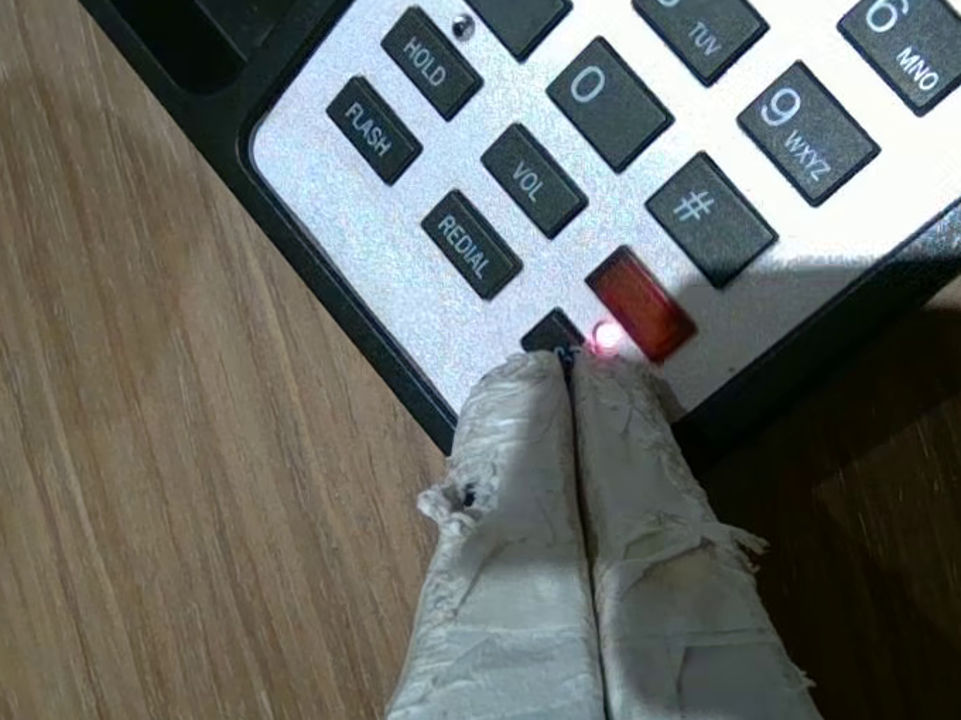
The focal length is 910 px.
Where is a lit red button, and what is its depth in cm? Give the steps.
Location: (639, 305)
Edge pixels: (604, 263), (678, 348)
Apparent span = √((678 - 604)² + (348 - 263)²) = 113 px
Physical span ≈ 1.5 cm
Distance from the camera = focal length × physical span / apparent span = 910 × 1.5 / 113 = 12.1 cm
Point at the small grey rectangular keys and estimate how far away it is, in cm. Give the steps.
Location: (612, 103)
Edge pixels: (571, 63), (645, 145)
Apparent span = √((645 - 571)² + (145 - 63)²) = 110 px
Physical span ≈ 1.5 cm
Distance from the camera = focal length × physical span / apparent span = 910 × 1.5 / 110 = 12.4 cm
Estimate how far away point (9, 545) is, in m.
0.198
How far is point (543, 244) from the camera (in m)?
0.125
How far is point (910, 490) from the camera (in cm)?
14.8
